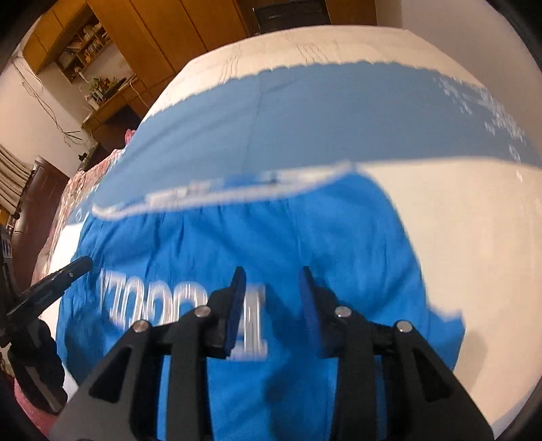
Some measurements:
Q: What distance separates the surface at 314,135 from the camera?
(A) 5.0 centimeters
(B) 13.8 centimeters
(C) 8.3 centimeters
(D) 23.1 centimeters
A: D
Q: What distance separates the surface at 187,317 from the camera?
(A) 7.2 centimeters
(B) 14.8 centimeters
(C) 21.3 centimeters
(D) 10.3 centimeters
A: A
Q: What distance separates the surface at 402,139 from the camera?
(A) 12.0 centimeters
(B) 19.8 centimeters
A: B
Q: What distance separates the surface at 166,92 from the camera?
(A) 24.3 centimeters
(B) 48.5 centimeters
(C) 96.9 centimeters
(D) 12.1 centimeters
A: B
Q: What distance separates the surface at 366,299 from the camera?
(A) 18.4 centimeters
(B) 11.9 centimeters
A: B
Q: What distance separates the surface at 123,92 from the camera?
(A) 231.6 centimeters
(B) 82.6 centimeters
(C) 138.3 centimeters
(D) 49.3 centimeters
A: C
